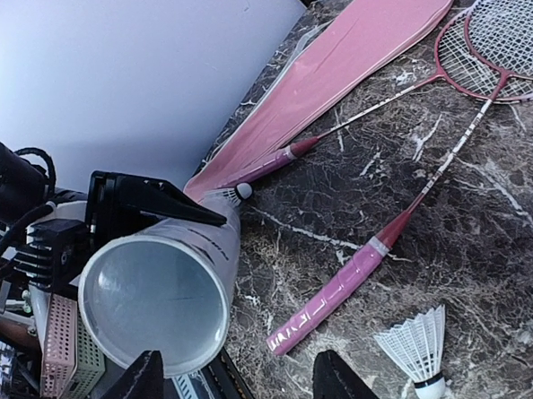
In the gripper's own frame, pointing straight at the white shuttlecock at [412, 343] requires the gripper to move down.
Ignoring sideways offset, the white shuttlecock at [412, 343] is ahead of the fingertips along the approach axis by 0.07 m.
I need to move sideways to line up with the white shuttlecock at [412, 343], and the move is 0.13 m right.
